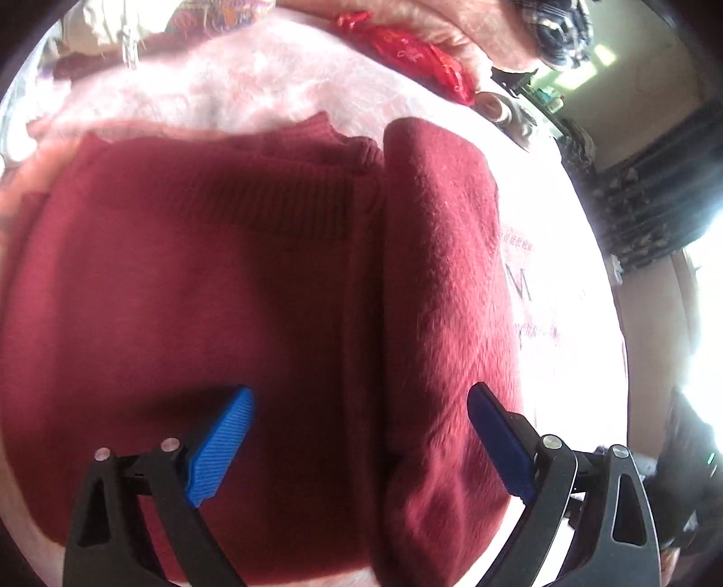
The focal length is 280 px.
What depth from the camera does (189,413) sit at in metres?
0.10

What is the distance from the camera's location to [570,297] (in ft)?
1.07

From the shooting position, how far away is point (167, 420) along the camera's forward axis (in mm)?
95

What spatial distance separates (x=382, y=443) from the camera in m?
0.11

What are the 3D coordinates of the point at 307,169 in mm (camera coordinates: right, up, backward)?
(-36, 92, -167)

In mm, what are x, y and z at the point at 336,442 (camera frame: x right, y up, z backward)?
(-11, -64, -120)

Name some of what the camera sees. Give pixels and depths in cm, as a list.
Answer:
- collar (289,199): 15.4 cm

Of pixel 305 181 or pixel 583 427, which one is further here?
pixel 583 427

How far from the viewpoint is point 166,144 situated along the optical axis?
134 mm

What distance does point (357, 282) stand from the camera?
0.14 metres

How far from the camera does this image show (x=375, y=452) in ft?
0.36

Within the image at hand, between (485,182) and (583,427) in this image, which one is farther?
(583,427)

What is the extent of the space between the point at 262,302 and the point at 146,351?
0.214ft

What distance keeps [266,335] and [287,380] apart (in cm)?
2.4

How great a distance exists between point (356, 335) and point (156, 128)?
233 mm

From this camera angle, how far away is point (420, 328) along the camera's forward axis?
4.26 inches

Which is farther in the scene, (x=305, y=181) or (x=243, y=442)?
(x=305, y=181)

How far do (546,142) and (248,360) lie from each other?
693 mm
